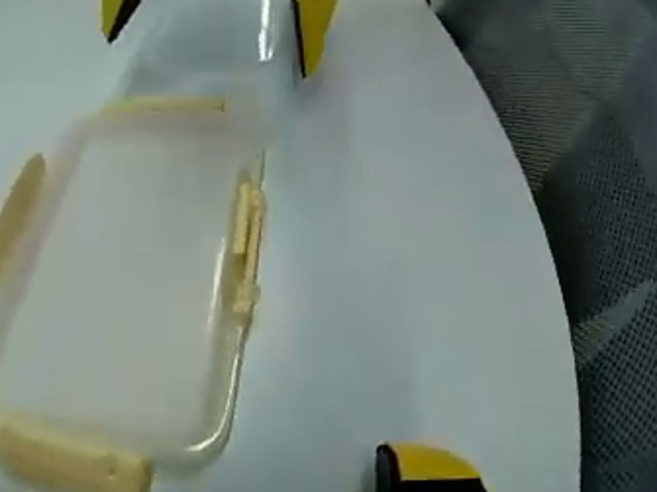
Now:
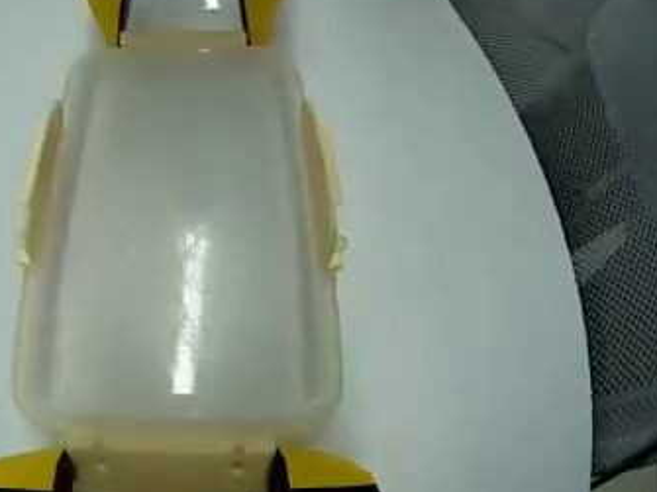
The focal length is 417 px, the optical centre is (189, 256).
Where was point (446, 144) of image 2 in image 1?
[436, 193]
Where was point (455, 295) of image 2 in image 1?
[426, 340]
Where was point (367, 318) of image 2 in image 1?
[326, 355]
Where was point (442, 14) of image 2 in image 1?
[455, 67]
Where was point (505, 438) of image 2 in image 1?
hidden
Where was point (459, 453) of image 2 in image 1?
out of view
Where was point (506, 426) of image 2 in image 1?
hidden
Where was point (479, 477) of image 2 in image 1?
out of view
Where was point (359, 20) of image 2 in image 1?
[367, 76]
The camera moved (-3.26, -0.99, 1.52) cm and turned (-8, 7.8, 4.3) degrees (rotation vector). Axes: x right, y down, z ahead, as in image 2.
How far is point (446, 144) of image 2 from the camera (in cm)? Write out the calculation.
Match in image 1: (436, 193)
Lens distortion: too large to triangulate
Estimated depth: about 17.2 cm
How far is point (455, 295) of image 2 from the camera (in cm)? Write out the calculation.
Match in image 1: (426, 340)
Lens distortion: too large to triangulate
Estimated depth: about 14.2 cm
